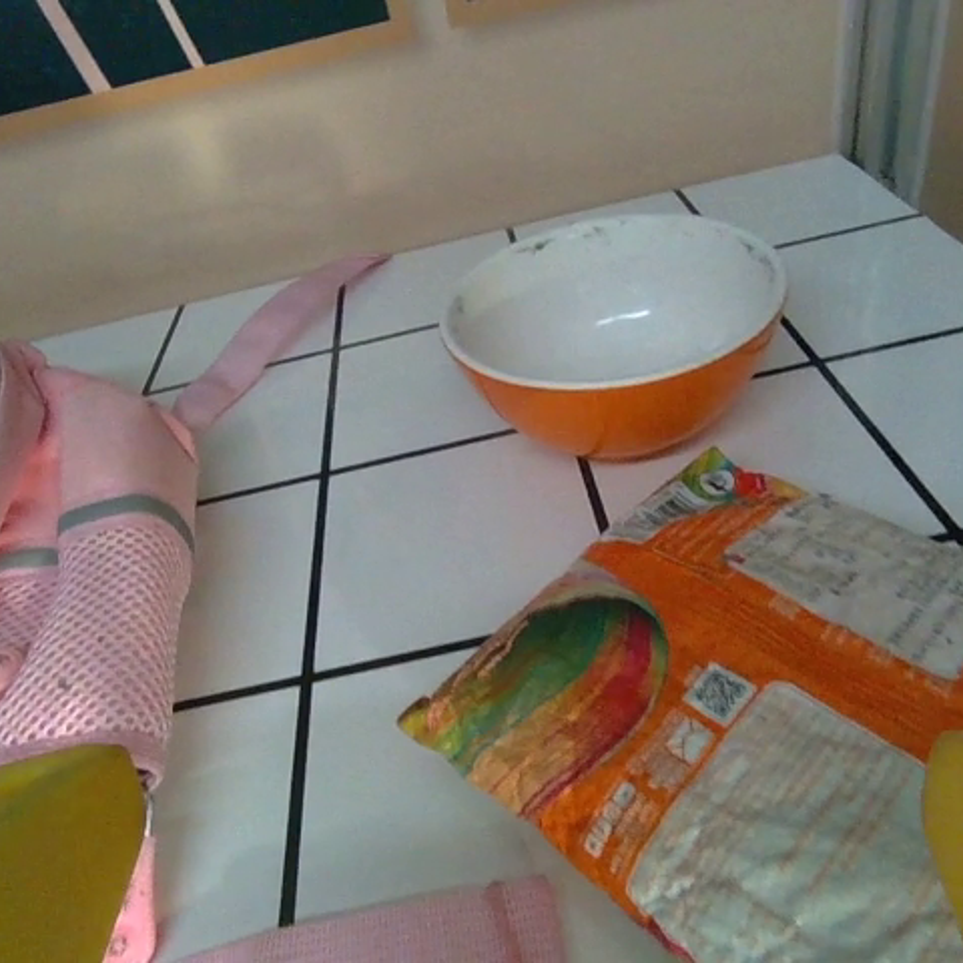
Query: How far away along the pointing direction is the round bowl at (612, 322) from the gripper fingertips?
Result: roughly 24.5 cm
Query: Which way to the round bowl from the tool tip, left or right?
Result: right
